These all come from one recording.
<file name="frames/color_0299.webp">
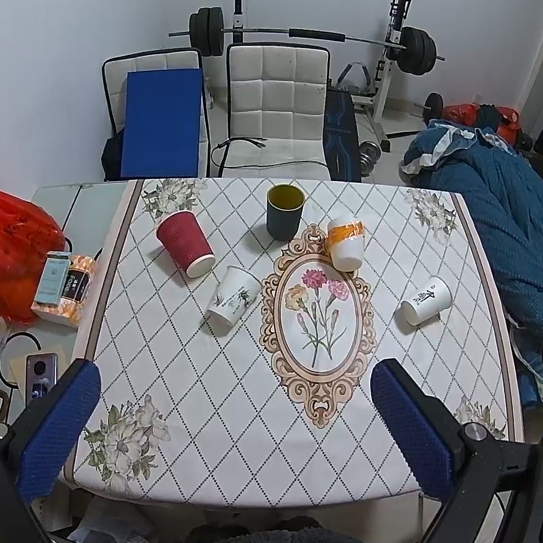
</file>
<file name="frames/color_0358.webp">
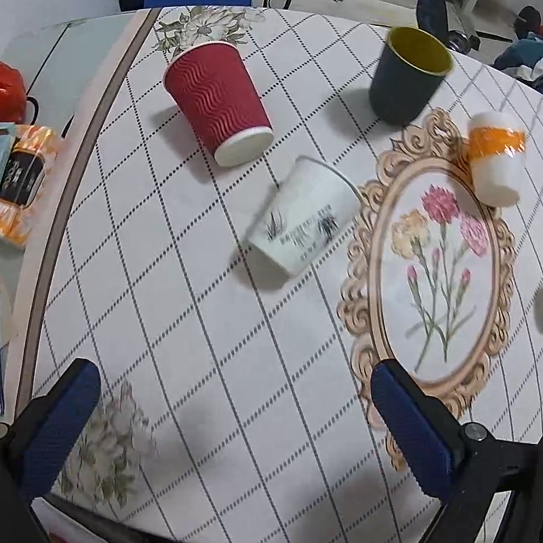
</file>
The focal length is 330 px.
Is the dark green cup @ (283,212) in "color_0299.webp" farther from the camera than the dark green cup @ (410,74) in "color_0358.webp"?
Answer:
yes
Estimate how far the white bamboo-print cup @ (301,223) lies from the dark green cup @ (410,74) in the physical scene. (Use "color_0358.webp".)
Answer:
around 184 millimetres
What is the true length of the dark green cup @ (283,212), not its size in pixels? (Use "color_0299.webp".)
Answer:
around 122 millimetres
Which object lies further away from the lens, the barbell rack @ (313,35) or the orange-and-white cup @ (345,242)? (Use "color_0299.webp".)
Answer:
the barbell rack
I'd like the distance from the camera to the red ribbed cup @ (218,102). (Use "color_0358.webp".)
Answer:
around 277 millimetres
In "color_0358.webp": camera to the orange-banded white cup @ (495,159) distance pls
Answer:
around 252 millimetres
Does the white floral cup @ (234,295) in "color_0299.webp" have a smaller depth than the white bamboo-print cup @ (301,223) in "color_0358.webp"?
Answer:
no
